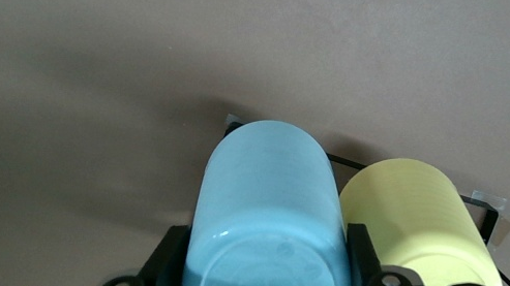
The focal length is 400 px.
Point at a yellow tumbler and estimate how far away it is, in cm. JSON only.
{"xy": [413, 213], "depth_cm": 17.5}
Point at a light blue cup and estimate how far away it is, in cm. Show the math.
Pixel: (266, 266)
Opposite edges: (192, 227), (341, 227)
Size in pixels = 341 - 192 = 149 px
True size: about 5.3 cm
Distance = focal length * true size / size in pixels = 400 * 5.3 / 149 = 14.2 cm
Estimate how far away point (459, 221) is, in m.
0.174
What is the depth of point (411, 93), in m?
0.313
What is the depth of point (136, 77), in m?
0.298
